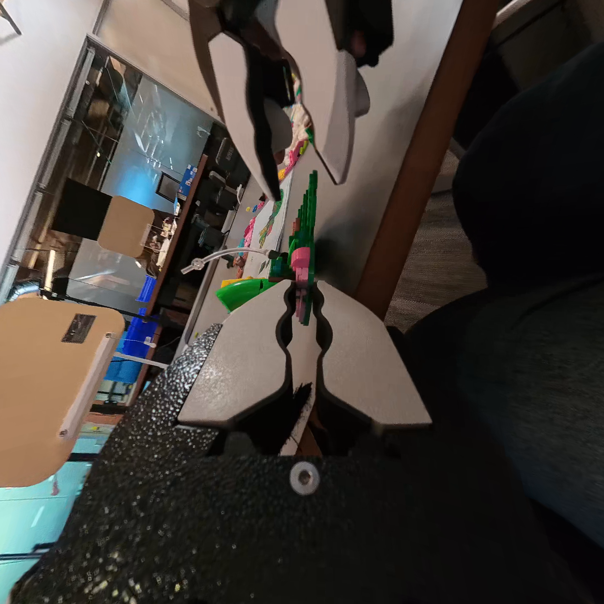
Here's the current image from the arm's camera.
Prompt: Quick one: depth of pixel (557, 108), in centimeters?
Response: 23

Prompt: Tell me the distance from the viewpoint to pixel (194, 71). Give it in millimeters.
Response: 3494

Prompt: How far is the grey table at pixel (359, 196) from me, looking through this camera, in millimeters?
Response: 191

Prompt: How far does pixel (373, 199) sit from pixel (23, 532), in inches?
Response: 225

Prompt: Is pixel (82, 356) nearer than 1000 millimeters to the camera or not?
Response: yes

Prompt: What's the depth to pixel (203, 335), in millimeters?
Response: 90

